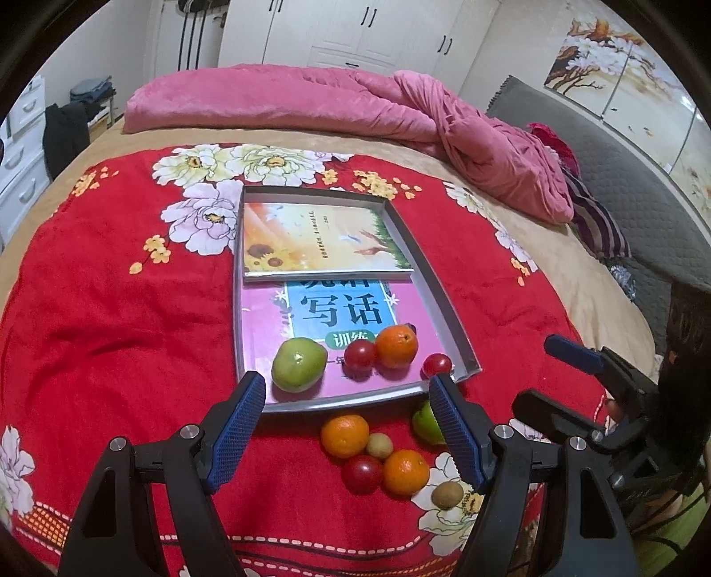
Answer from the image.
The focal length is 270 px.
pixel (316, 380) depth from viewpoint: 0.21 meters.
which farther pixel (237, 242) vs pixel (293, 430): Pixel (237, 242).
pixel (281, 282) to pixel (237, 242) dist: 0.07 meters.
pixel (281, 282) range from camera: 0.29 meters.
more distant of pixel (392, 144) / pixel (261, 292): Pixel (392, 144).
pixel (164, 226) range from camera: 0.28 meters.
